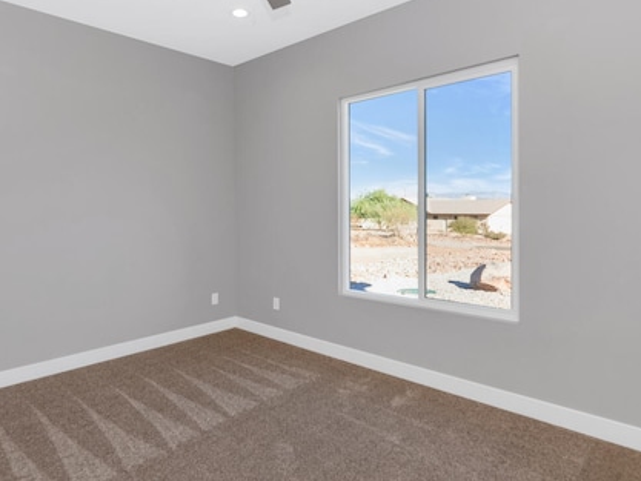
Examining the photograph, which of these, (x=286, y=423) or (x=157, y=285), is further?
(x=157, y=285)

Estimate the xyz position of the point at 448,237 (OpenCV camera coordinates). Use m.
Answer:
(0.96, -0.03, 3.11)

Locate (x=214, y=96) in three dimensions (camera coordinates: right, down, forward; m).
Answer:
(-1.11, -1.53, 4.37)

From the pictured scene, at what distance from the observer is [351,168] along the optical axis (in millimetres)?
3687

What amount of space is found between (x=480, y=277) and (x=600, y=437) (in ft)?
3.65

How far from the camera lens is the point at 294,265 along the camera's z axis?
4030 millimetres

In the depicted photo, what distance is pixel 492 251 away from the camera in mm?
2880

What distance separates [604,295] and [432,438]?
126 centimetres

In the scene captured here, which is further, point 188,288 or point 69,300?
point 188,288

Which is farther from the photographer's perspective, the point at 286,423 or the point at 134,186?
the point at 134,186

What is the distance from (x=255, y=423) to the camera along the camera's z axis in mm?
2636

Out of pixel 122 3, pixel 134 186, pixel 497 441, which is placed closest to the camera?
pixel 497 441

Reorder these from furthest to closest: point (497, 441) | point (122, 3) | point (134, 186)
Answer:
point (134, 186) > point (122, 3) > point (497, 441)

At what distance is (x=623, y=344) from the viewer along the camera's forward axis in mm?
2285

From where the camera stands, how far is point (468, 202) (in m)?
2.98

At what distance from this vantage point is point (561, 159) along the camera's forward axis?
7.98 feet

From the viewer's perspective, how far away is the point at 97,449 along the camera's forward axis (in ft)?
7.79

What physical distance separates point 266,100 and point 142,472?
3275 millimetres

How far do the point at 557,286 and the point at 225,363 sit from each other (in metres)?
2.58

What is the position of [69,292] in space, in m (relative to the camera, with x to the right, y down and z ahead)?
(-2.04, 0.42, 3.52)

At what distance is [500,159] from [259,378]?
237cm

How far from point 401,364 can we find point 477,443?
94 cm

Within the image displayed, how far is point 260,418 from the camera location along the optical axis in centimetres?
269
